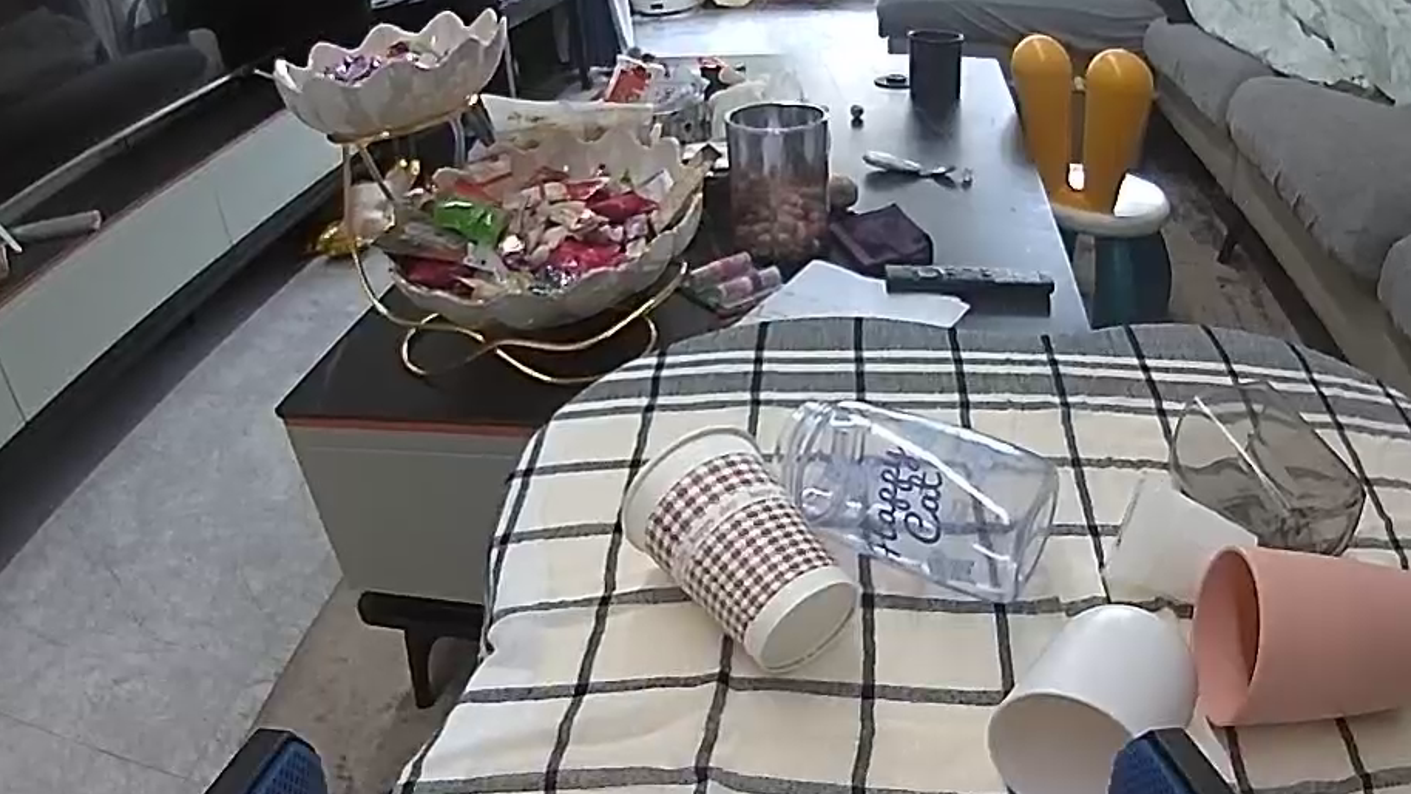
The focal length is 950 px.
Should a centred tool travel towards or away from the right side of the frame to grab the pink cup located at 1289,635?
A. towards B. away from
A.
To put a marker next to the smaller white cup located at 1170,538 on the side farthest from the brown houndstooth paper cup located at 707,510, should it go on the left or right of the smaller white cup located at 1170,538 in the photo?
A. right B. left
A.
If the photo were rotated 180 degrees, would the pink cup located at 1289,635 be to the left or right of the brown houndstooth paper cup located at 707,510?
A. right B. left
B.
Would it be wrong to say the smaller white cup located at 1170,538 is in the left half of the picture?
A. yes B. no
A.
